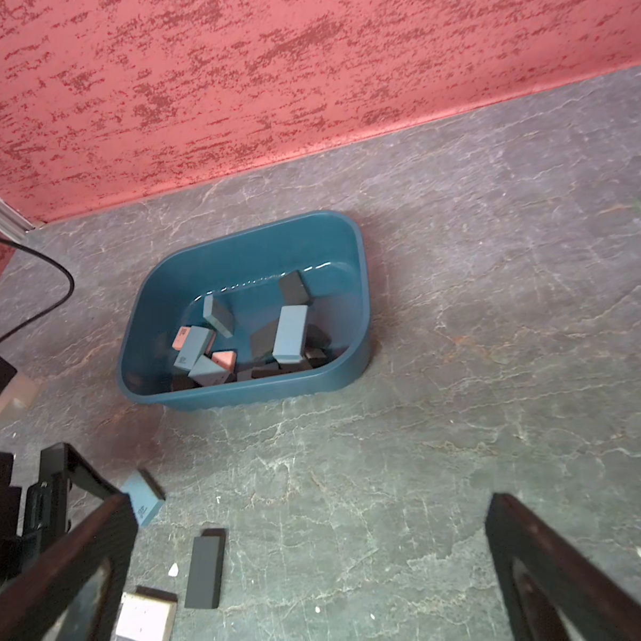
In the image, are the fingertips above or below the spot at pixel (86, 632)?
In the image, the fingertips are above the spot at pixel (86, 632).
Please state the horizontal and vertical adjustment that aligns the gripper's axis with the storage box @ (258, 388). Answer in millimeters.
The gripper should go 44 mm left and 93 mm down.
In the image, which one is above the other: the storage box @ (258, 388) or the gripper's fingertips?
In the image, the storage box @ (258, 388) is above the gripper's fingertips.
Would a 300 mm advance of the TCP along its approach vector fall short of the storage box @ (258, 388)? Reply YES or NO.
NO.
